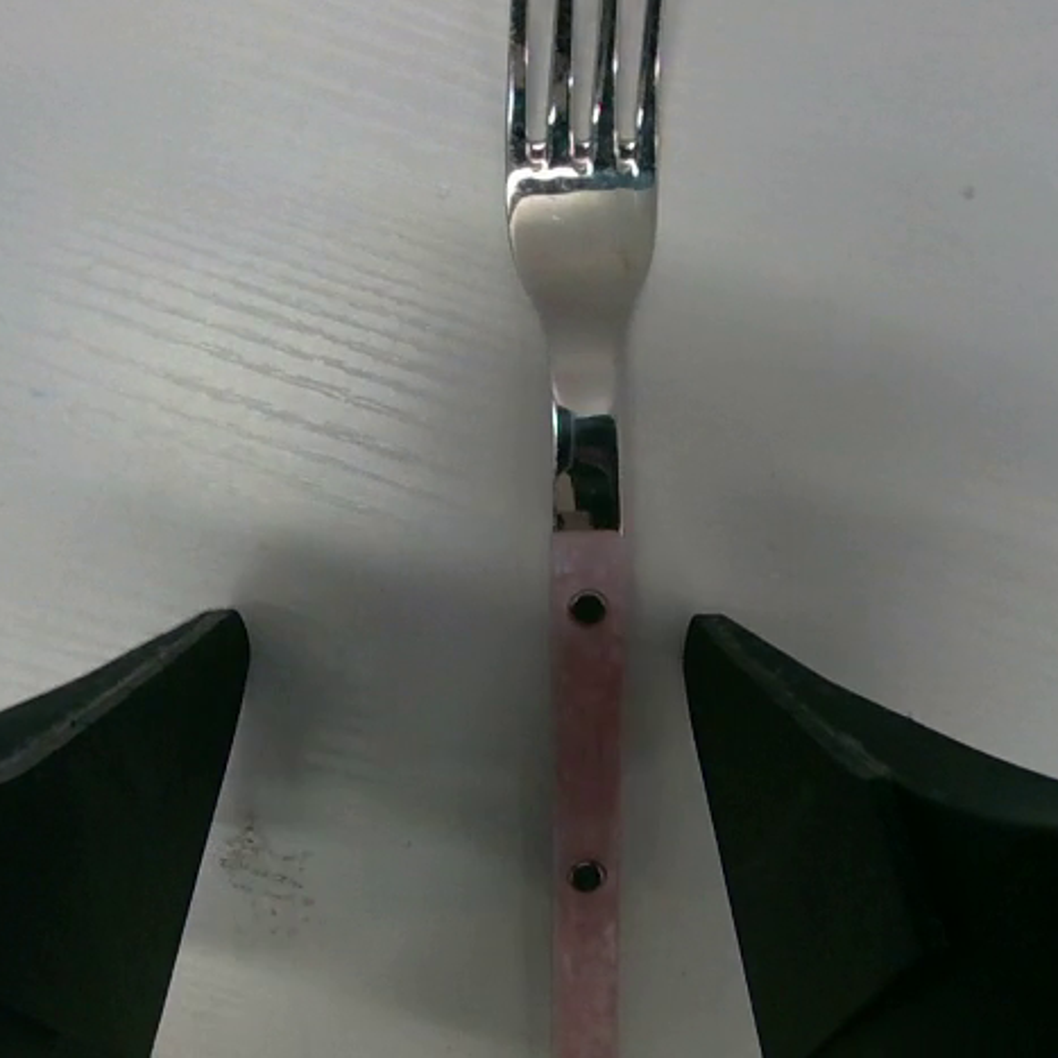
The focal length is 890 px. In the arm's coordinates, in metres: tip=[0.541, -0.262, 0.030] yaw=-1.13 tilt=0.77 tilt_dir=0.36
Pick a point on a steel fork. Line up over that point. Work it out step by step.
Steel fork: at (587, 538)
Going straight down, the gripper lands at: (465, 629)
Offset right in the image ≈ 0.020 m
Offset up in the image ≈ 0.016 m
Image right, in the arm's axes = (cos(yaw), sin(yaw)) = (cos(-1.13), sin(-1.13)) = (0.427, -0.904)
Image up, in the arm's axes = (-sin(yaw), cos(yaw)) = (0.904, 0.427)
Move = offset right × image right + offset up × image up = 0.020 × (0.427, -0.904) + 0.016 × (0.904, 0.427) = (0.023, -0.011) m
Target = tip + move = (0.541, -0.262) + (0.023, -0.011) = (0.564, -0.273) m
Length of the move = √(0.023² + (-0.011)²) = 0.025 m
Lined up already (within 0.02 m)? 0.025 ≥ 0.02, so no
